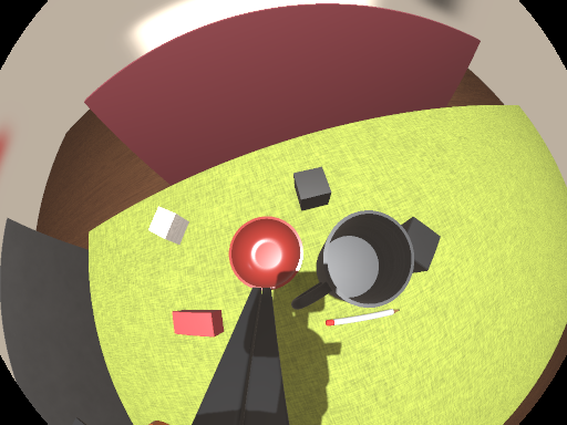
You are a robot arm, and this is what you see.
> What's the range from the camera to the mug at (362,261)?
0.215 m
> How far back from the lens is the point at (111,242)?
0.261 m
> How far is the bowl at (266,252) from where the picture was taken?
0.230 m
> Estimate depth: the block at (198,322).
0.182 m
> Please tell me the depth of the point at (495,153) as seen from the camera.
0.251 m
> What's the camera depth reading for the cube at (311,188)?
0.219 m
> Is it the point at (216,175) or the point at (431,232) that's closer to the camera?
the point at (431,232)
